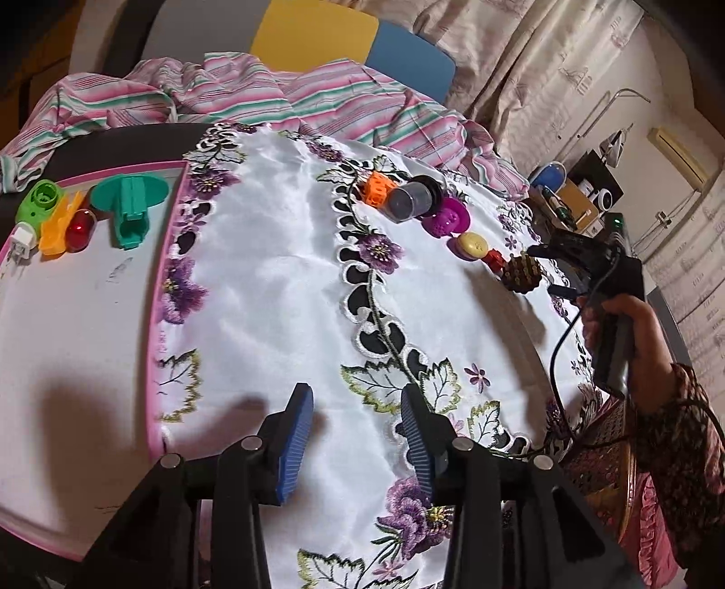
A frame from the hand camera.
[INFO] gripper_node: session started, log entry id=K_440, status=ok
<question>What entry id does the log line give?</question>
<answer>The log line gives the entry id K_440.</answer>
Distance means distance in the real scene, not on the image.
<question>Estimate the distance that separates the spot at 365,109 and the spot at 392,351.</question>
<answer>637mm</answer>
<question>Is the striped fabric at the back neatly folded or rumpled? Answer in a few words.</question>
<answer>Rumpled, in loose folds</answer>
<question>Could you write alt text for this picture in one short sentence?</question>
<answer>A gripper reaches over a white cloth with purple embroidered flowers, with colourful small objects on it and a pink-edged board to the left.</answer>
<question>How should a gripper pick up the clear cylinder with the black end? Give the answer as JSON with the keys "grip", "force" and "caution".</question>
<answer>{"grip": "close the jaws on opposite sides of the cylinder", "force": "gentle", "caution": "avoid bumping the objects beside it or snagging the cloth"}</answer>
